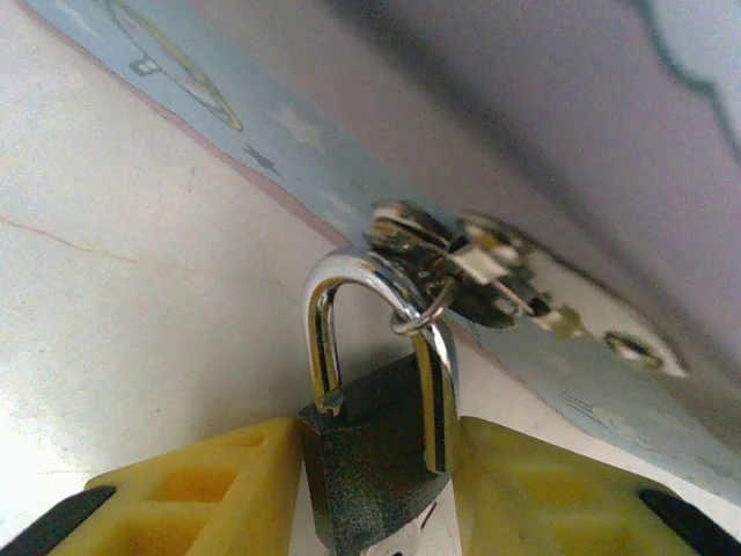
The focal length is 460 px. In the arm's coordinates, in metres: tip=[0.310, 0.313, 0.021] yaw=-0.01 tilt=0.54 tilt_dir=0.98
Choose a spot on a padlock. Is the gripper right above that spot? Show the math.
Padlock: pixel (365, 452)
Going straight down, the gripper lands at: (374, 440)
Error right in the image ≈ -0.007 m
Error up in the image ≈ 0.006 m, ignoring height (the point only appears below the landing spot because of the viewpoint)
Image right, in the arm's axes = (cos(yaw), sin(yaw)) = (cos(-0.01), sin(-0.01)) = (1.000, -0.010)
Image up, in the arm's axes = (-sin(yaw), cos(yaw)) = (0.010, 1.000)
Move = error right × image right + error up × image up = -0.007 × (1.000, -0.010) + 0.006 × (0.010, 1.000) = (-0.007, 0.006) m
Goal = tip + move = (0.310, 0.313) + (-0.007, 0.006) = (0.303, 0.319) m
Length of the move = √((-0.007)² + 0.006²) = 0.009 m
Lined up (within 0.02 m)? 0.009 < 0.02, so yes
